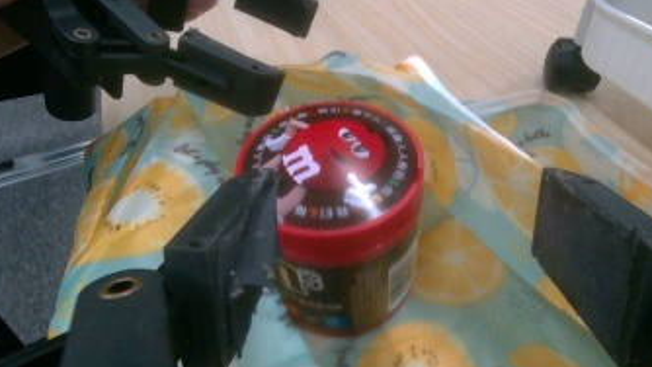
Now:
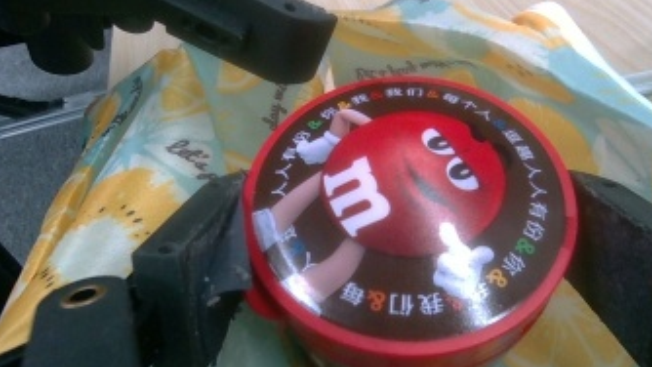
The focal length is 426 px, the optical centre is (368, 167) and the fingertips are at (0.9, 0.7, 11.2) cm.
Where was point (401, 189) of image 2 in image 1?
[326, 159]
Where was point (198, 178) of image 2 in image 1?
[195, 164]
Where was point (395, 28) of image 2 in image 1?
[324, 74]
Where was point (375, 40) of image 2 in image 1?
[313, 83]
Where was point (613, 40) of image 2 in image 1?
[495, 78]
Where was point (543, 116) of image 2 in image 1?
[420, 123]
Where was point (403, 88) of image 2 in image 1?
[328, 108]
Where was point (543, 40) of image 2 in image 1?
[408, 77]
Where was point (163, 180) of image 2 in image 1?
[173, 167]
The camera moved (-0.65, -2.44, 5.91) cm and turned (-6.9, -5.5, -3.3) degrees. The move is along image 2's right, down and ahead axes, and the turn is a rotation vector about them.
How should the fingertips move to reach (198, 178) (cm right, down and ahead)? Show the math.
Match in image 1: (195, 164)
Lens distortion: small
Corrected for the turn = (195, 164) rotated by (6.9, 5.5, 3.3) degrees = (242, 105)
Parallax in y = 105 - 178 = -73 px
Pixels from centre = 105 - 167 = -62 px
Depth = (focal length × move down - pixels from centre × move ahead) / parallax = (426 × (-2.44) - (-62) × 5.91) / (-73) = (-1039.44 - (-366.42)) / (-73) = -673.02 / (-73) = 9.2 cm
Right of the camera = (x - centre x) × depth / focal length = (198 - 368) × 9.2 / 426 = -3.7 cm
Down from the camera = (y - centre y) × depth / focal length = (178 - 167) × 9.2 / 426 = 0.2 cm
Offset = (right, down, depth) - fingertips = (-3.7, 0.2, 9.2) - (0.9, 0.7, 11.2) = (-4.6, -0.5, -2.0) cm
If I closed now, would that point be between the fingertips? maybe
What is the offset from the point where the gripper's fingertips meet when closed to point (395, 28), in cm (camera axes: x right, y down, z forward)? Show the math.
Match in image 1: (324, 74)
Lens distortion: small
Corrected for the turn = (324, 74) rotated by (6.9, 5.5, 3.3) degrees = (371, 18)
Parallax in x = 371 - 395 = -24 px
Pixels from centre = 371 - 368 = 3 px
Depth = (focal length × move right - pixels from centre × move ahead) / parallax = (426 × (-0.65) - 3 × 5.91) / (-24) = (-276.9 - 17.73) / (-24) = -294.63 / (-24) = 12.3 cm
Right of the camera = (x - centre x) × depth / focal length = (395 - 368) × 12.3 / 426 = 0.8 cm
Down from the camera = (y - centre y) × depth / focal length = (28 - 167) × 12.3 / 426 = -4.0 cm
Offset = (right, down, depth) - fingertips = (0.8, -4.0, 12.3) - (0.9, 0.7, 11.2) = (-0.1, -4.7, 1.1) cm
If I closed now, would that point be between the fingertips? no
